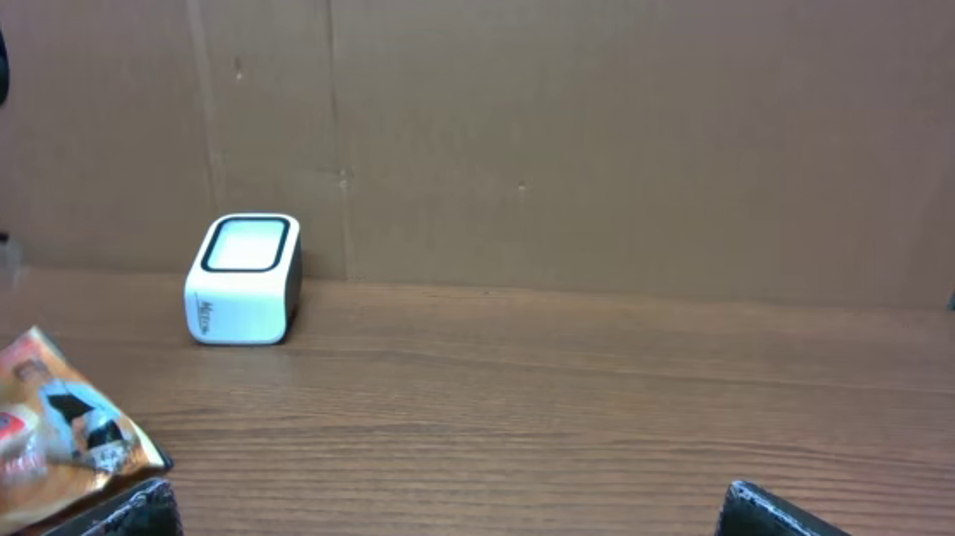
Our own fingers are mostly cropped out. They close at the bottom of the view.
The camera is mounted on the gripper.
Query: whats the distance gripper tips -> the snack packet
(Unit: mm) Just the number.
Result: 317
